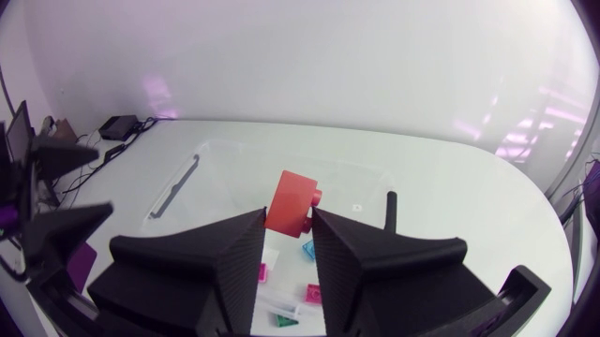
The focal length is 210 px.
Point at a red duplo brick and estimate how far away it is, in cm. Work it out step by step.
Pixel: (292, 200)
Endpoints: (283, 234), (304, 176)
Size in pixels = sqrt((304 - 283)**2 + (234 - 176)**2) = 62 px
Actual size ~ 3.3 cm
Depth = focal length * actual size / size in pixels = 210 * 3.3 / 62 = 11.2 cm
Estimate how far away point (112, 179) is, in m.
0.52
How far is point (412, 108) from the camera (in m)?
0.51
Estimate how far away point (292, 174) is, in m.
0.12
